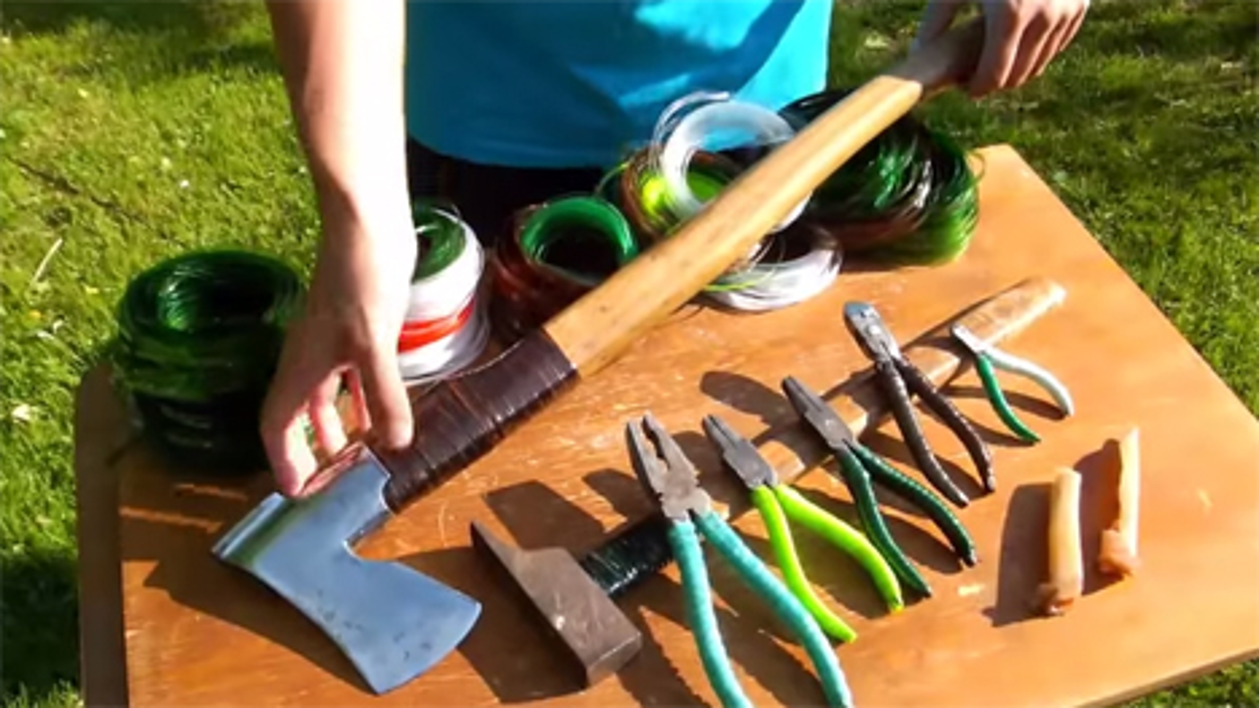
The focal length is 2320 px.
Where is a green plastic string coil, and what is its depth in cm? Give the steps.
Position in the image: (205, 354)
Edges: (189, 464), (219, 251)
Apparent size = √((219 − 189)² + (464 − 251)²) = 215 px
Physical size ≈ 12.1 cm
Depth = focal length × physical size ÷ apparent size = 2320 × 12.1 ÷ 215 = 130.6 cm
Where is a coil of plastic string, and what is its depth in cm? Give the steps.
Position in the image: (700, 176)
Edges: (657, 125), (811, 297)
Apparent size = √((811 − 657)² + (297 − 125)²) = 231 px
Physical size ≈ 14.6 cm
Depth = focal length × physical size ÷ apparent size = 2320 × 14.6 ÷ 231 = 146.6 cm
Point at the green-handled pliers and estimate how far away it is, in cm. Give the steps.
Position in the image: (805, 518)
Edges: (706, 418), (891, 609)
Apparent size = √((891 − 706)² + (609 − 418)²) = 266 px
Physical size ≈ 14.9 cm
Depth = focal length × physical size ÷ apparent size = 2320 × 14.9 ÷ 266 = 130.0 cm
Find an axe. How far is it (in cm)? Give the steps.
Position in the image: (525, 383)
Edges: (294, 604), (977, 22)
Apparent size = √((977 − 294)² + (604 − 22)²) = 897 px
Physical size ≈ 50.4 cm
Depth = focal length × physical size ÷ apparent size = 2320 × 50.4 ÷ 897 = 130.4 cm
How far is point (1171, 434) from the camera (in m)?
1.374
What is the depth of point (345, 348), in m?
1.204
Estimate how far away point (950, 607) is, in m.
1.268
